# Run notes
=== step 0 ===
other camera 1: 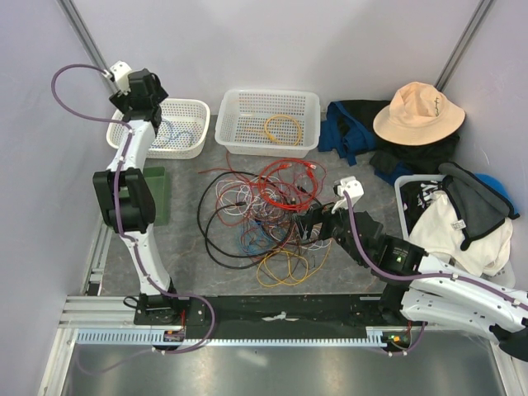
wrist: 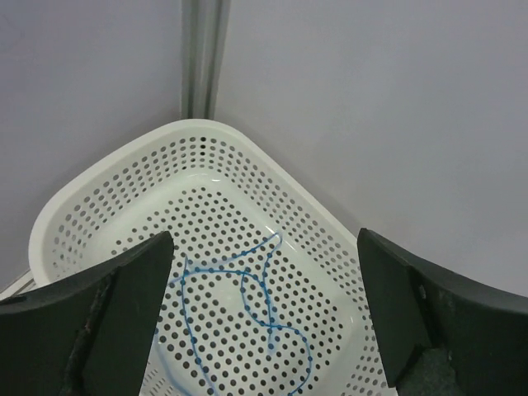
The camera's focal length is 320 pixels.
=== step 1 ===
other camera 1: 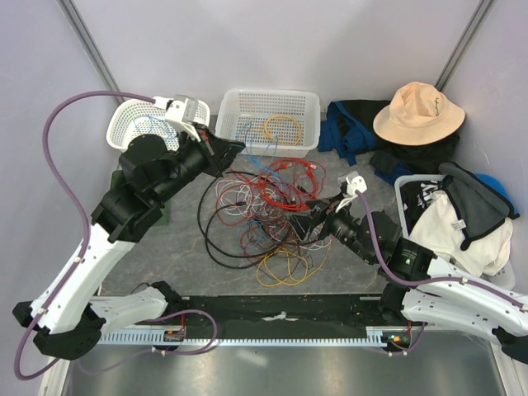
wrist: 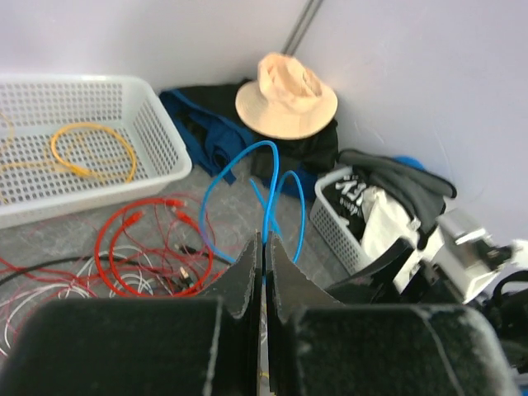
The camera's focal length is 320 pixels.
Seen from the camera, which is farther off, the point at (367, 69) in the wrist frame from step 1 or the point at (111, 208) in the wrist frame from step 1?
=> point at (367, 69) in the wrist frame from step 1
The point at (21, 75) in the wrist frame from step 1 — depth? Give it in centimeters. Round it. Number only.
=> 54
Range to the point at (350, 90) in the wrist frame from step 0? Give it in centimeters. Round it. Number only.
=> 27
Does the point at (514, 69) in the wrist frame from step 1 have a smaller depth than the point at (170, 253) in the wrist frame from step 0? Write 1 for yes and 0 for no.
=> 0
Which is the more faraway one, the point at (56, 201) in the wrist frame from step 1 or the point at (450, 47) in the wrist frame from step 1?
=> point at (450, 47) in the wrist frame from step 1
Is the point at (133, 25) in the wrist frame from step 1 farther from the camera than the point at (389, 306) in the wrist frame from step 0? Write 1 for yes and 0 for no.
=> 1
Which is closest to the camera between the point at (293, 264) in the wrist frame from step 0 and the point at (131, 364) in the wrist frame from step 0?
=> point at (131, 364) in the wrist frame from step 0
